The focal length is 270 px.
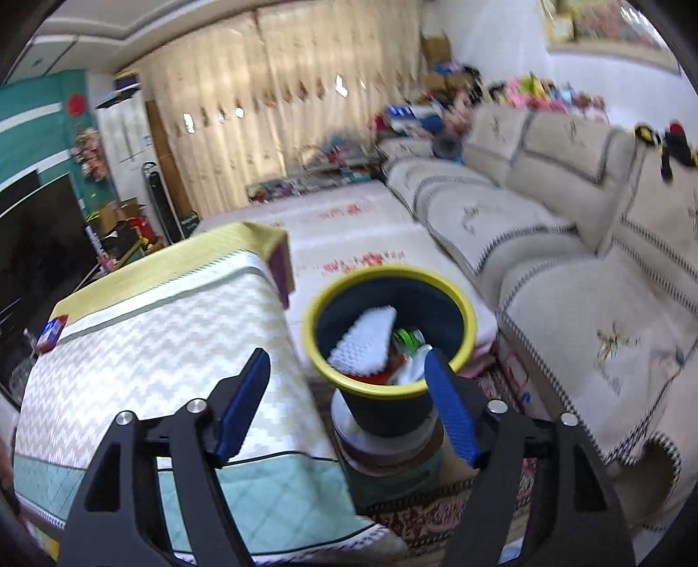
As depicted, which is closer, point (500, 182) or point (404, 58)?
point (500, 182)

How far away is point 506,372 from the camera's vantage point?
832 millimetres

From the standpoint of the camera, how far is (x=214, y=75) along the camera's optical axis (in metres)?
1.841

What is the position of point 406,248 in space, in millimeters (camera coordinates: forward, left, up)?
(1376, -314, 194)

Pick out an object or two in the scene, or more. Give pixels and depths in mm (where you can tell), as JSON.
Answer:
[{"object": "beige sofa", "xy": [566, 243], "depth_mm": 788}, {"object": "patterned rug", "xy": [436, 520]}]

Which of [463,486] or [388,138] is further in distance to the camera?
[388,138]

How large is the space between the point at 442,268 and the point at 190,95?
2.875 metres

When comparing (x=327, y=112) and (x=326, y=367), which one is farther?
(x=327, y=112)

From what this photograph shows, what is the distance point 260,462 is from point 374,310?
309 mm

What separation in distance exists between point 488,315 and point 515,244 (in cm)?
28.7

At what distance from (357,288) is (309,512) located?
1.103 ft

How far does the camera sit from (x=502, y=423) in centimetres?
6.1

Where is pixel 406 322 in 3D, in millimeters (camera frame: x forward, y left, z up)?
(460, -105, -65)

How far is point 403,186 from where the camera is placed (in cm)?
165.3

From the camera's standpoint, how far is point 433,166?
155.4cm

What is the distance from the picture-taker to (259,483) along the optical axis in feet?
0.519

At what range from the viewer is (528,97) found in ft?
3.540

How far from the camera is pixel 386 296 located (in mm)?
445
